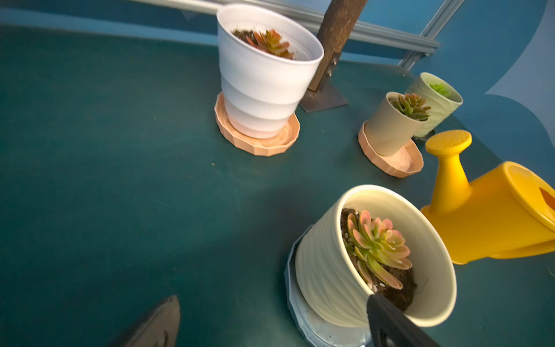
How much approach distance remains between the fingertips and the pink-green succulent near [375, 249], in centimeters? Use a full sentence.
The remaining forward travel before the fingers are even with the pink-green succulent near [375, 249] is 6 cm.

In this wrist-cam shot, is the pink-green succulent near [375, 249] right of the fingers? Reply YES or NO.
YES

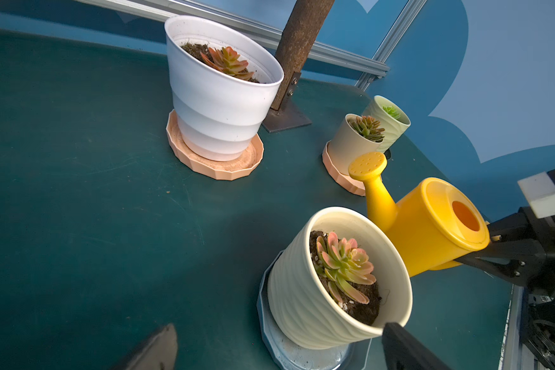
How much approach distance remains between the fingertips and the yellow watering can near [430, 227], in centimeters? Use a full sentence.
The remaining forward travel before the fingers are even with the yellow watering can near [430, 227] is 13 cm.

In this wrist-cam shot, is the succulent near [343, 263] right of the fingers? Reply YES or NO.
YES

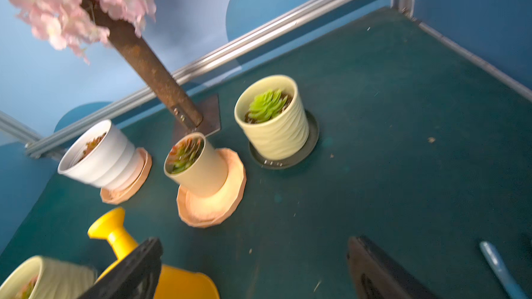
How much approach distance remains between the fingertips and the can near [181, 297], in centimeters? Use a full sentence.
The remaining forward travel before the fingers are even with the can near [181, 297] is 6 cm.

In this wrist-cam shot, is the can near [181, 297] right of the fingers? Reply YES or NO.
NO

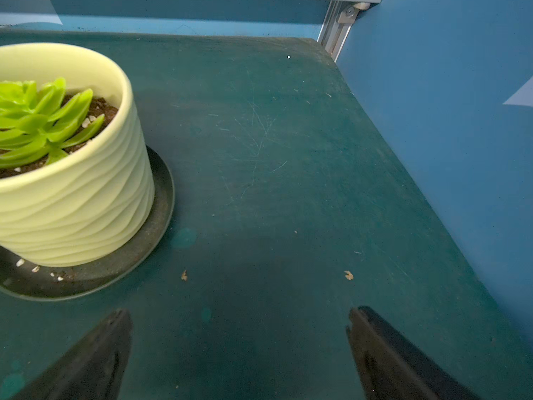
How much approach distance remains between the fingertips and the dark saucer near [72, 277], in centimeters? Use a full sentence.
The remaining forward travel before the fingers are even with the dark saucer near [72, 277] is 6 cm.

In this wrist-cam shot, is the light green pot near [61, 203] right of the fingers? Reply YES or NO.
NO

